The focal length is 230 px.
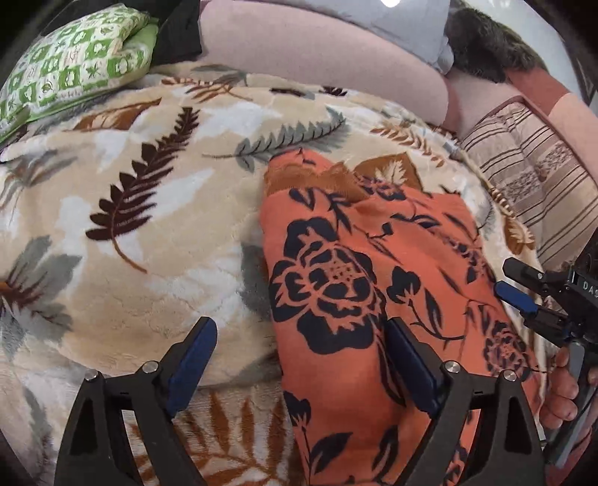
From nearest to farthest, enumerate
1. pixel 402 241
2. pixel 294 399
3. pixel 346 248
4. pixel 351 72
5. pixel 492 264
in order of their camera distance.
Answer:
pixel 294 399
pixel 346 248
pixel 402 241
pixel 492 264
pixel 351 72

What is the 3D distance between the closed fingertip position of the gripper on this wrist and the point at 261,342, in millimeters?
27

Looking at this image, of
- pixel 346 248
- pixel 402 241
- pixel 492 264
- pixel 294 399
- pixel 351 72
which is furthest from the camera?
pixel 351 72

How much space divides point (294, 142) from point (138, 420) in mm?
282

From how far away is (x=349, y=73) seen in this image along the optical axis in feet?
1.162

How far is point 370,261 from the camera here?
12.3 centimetres

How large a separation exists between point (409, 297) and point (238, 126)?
0.254 meters

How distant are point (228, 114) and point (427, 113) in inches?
19.49

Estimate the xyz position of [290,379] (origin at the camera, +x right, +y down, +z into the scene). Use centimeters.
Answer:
(-0.4, 5.6, 9.5)

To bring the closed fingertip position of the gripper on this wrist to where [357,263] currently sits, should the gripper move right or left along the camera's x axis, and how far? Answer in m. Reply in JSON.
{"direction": "right", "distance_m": 0.031}

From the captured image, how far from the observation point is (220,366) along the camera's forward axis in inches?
4.53

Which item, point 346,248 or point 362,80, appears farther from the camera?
point 362,80

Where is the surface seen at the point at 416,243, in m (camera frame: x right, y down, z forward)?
(0.094, -0.011, 0.166)

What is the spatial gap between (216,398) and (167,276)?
83 millimetres

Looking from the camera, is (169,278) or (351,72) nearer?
(169,278)

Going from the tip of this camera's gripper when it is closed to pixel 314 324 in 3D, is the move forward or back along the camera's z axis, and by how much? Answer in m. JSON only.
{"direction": "back", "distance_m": 0.035}

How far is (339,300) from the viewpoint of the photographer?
0.100 metres

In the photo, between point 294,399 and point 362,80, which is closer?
point 294,399

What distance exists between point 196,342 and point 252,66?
1.492 feet

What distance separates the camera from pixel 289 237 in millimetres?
124

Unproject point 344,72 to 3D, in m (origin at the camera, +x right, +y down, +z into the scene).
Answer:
(0.094, -0.378, 0.351)

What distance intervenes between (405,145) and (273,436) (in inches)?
17.43

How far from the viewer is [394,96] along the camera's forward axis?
39.7 cm

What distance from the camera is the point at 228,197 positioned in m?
0.183

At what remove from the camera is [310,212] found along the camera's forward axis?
0.130 meters

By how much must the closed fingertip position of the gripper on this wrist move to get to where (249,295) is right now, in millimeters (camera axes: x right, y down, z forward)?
(-32, -10, 15)

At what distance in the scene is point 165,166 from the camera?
17.9cm
